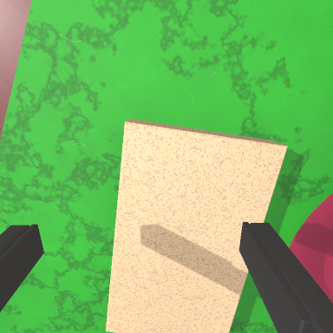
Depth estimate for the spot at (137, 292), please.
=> It's about 152 mm away.
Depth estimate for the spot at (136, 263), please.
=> It's about 145 mm away.
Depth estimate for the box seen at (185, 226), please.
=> It's about 137 mm away.
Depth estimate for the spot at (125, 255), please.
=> It's about 144 mm away.
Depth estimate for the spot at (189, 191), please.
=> It's about 130 mm away.
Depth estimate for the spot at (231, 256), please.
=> It's about 143 mm away.
